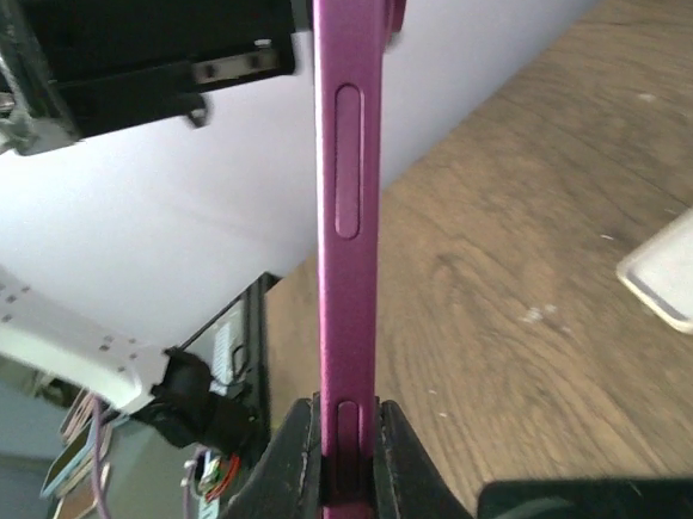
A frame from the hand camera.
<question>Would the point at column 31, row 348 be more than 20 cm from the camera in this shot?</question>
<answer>yes</answer>
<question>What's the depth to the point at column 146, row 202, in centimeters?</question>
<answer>72.0 cm</answer>
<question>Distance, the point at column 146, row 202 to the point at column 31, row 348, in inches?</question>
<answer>13.5 in</answer>
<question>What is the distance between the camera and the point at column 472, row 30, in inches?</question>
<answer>25.7 in</answer>
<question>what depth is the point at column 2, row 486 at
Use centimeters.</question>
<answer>272.9 cm</answer>
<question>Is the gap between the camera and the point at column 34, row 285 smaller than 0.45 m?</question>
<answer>no</answer>
